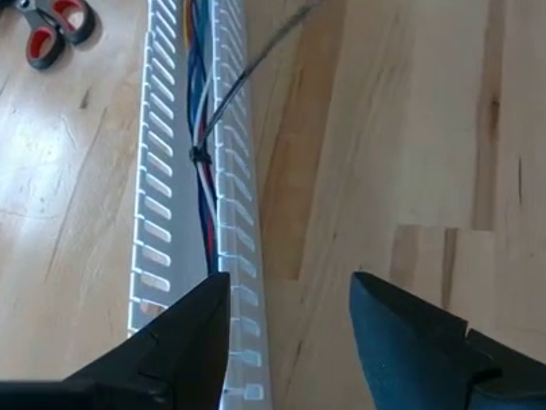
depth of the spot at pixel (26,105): 377 millimetres.
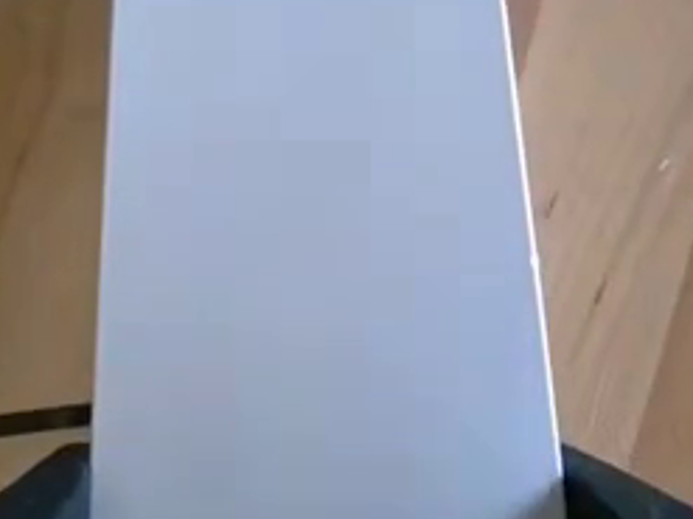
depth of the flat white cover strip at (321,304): 96 millimetres.
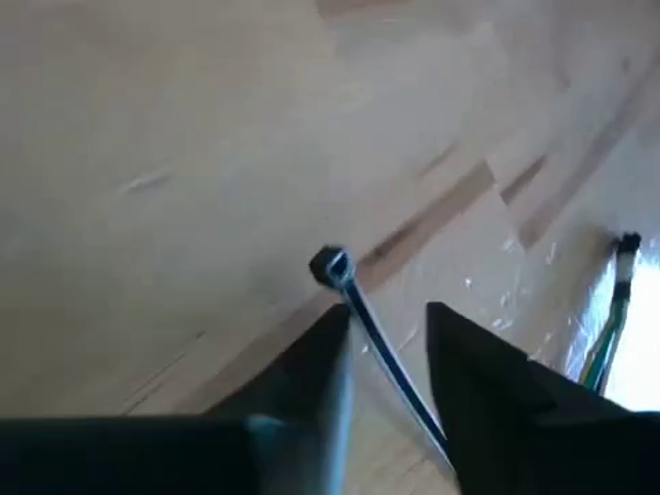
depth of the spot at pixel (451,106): 152 millimetres.
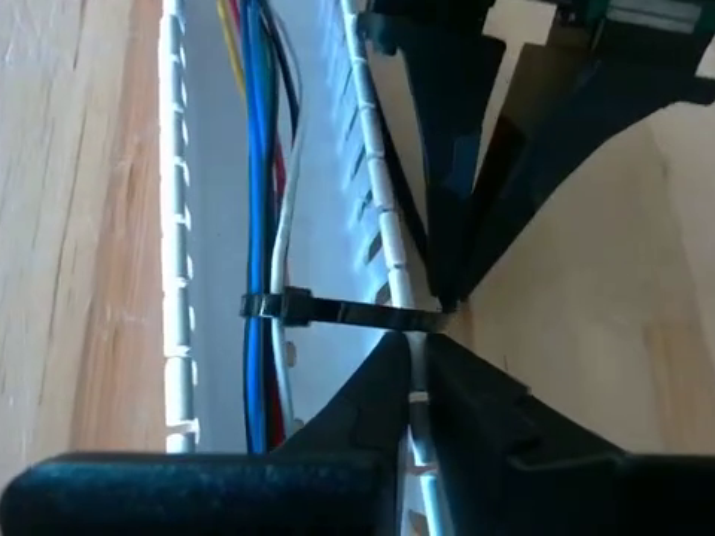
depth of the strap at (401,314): 97 millimetres.
